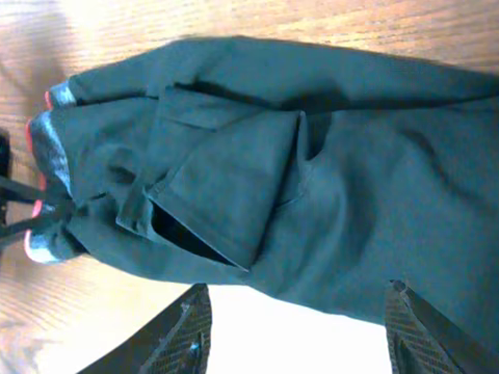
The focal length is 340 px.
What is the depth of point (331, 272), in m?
0.23
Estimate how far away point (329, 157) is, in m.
0.23
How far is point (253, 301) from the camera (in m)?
0.27
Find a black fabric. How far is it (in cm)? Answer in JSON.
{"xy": [345, 164], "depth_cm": 22.2}
